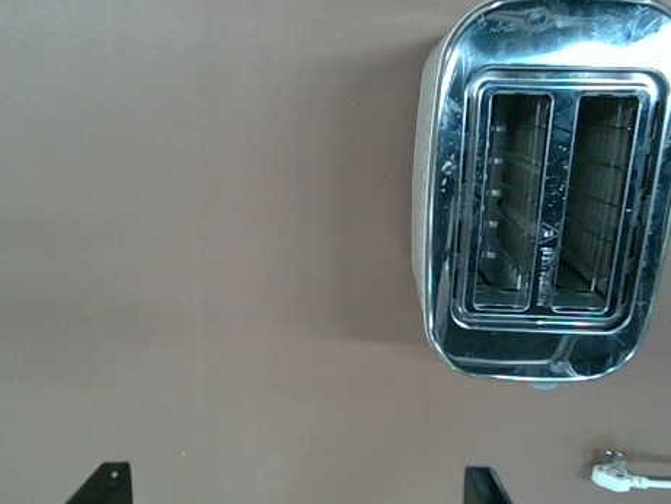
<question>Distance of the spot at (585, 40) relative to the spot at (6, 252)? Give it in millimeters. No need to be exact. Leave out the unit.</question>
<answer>559</answer>
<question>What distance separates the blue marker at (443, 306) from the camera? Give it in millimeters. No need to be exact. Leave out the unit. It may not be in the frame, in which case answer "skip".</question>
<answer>skip</answer>
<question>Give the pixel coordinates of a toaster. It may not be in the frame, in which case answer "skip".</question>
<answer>(552, 185)</answer>
